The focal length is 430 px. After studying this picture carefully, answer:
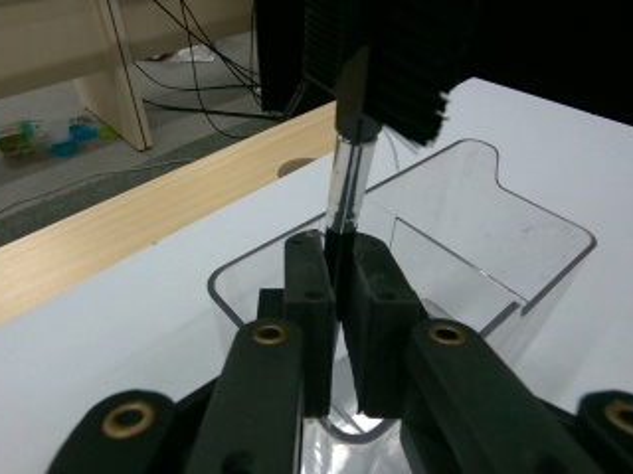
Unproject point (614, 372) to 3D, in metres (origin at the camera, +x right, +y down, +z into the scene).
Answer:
(0.146, 0.067, 0.217)

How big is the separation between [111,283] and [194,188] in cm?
13.0

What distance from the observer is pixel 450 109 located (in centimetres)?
42.7

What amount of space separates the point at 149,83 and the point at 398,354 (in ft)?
7.28

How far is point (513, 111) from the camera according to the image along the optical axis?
427 millimetres

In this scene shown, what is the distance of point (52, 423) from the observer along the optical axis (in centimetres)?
18.5

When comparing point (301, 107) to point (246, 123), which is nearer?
point (301, 107)

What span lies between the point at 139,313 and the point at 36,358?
5.4 cm

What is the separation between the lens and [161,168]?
4.969 ft

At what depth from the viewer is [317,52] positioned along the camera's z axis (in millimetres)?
92

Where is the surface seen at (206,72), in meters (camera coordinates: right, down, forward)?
(-0.552, -0.829, 2.116)

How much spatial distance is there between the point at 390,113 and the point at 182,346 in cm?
18.0

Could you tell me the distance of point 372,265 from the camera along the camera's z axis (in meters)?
0.09

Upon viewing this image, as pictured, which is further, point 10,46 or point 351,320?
point 10,46

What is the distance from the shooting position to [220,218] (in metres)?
0.29

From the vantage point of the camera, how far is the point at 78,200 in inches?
53.82

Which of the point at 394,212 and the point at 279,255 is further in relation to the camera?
the point at 394,212
